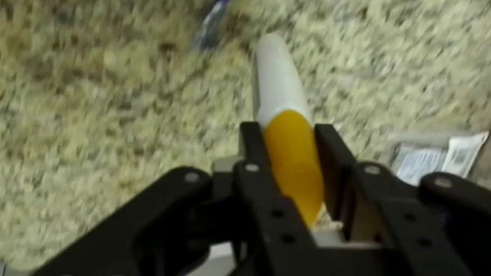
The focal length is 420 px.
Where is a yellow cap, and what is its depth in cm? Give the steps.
Position in the image: (288, 136)
Edges: (282, 111), (311, 224)
Apparent size = sqrt((311 - 282)**2 + (224 - 111)**2) = 117 px
Actual size ~ 4.5 cm
Depth = focal length * actual size / apparent size = 420 * 4.5 / 117 = 16.2 cm
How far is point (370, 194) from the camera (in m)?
0.116
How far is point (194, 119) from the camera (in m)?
0.366
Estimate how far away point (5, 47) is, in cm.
30.2
